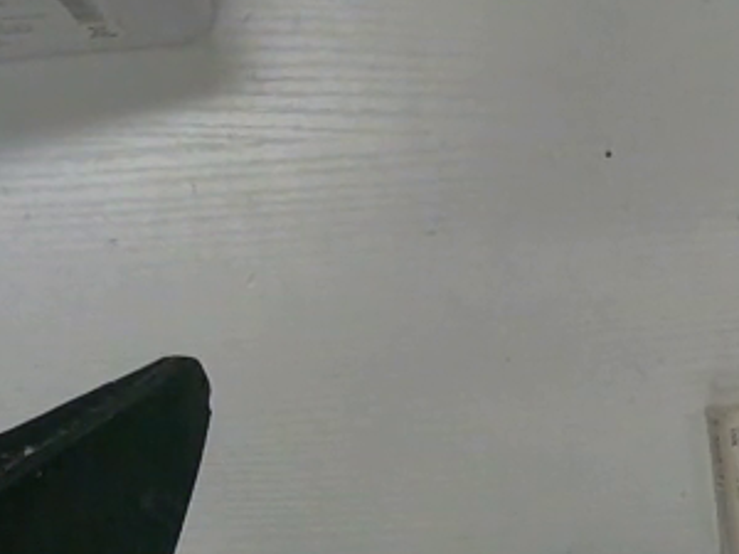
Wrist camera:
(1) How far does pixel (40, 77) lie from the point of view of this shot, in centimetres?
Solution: 33.1 cm.
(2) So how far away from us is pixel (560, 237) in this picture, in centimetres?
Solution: 32.6 cm.
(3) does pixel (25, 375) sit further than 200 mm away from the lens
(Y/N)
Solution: Y.
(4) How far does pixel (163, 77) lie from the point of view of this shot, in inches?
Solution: 13.0 in.
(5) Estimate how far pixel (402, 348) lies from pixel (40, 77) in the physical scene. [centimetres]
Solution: 14.6 cm.
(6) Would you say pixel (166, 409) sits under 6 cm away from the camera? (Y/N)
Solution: N.
